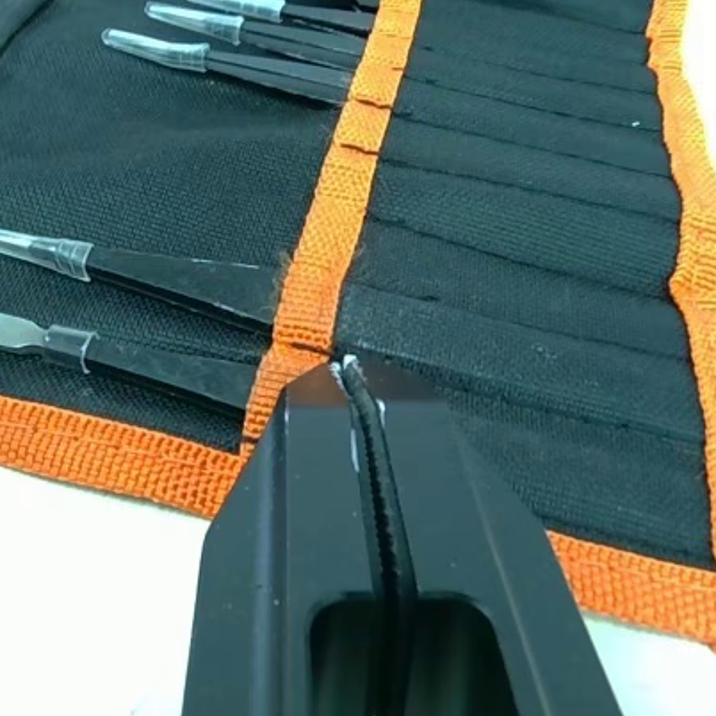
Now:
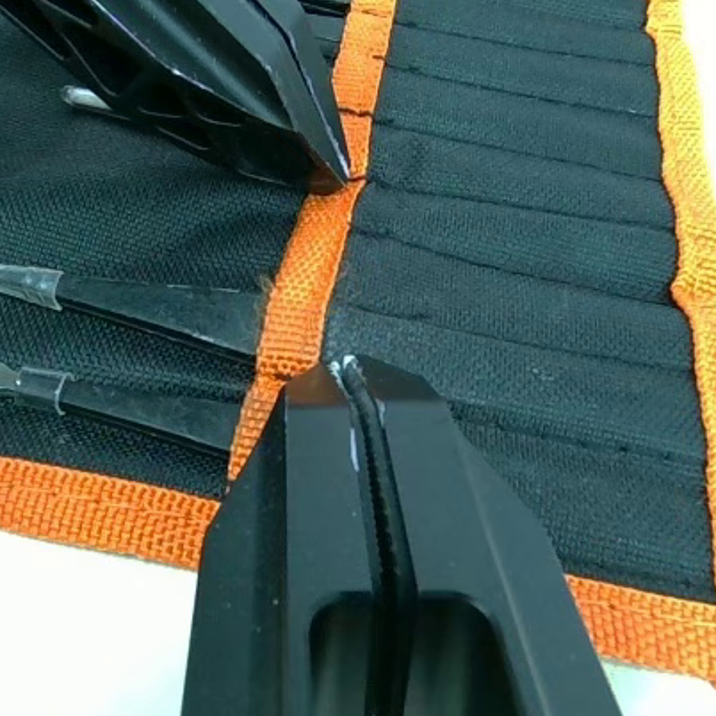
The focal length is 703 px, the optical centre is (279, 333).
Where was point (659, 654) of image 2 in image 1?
[657, 614]
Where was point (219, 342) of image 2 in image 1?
[239, 312]
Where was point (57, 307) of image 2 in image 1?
[86, 278]
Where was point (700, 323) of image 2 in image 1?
[695, 318]
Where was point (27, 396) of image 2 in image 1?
[54, 352]
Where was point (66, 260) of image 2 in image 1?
[95, 233]
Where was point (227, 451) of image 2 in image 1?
[242, 409]
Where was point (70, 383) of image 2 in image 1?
[95, 342]
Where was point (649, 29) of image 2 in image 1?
[651, 64]
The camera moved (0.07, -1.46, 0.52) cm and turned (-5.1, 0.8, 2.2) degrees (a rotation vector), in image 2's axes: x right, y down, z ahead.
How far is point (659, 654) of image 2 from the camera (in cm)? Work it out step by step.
Same point in image 1: (657, 614)
Lens distortion: small
Without the rotation = (657, 614) rotated by (5.1, -0.8, -2.2) degrees = (642, 528)
Shift in y = 528 - 654 = -126 px
Pixels from centre = 528 - 333 = 195 px
Depth = (focal length × move down - pixels from centre × move ahead) / shift = (703 × (-1.46) - 195 × 0.52) / (-126) = (-1026.38 - 101.4) / (-126) = -1127.78 / (-126) = 9.0 cm
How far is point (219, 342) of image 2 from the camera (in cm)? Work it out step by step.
Same point in image 1: (239, 312)
Lens distortion: small
Without the rotation = (239, 312) rotated by (5.1, -0.8, -2.2) degrees = (227, 251)
Shift in y = 251 - 342 = -91 px
Pixels from centre = 251 - 333 = -82 px
Depth = (focal length × move down - pixels from centre × move ahead) / shift = (703 × (-1.46) - (-82) × 0.52) / (-91) = (-1026.38 - (-42.64)) / (-91) = -983.74 / (-91) = 10.8 cm
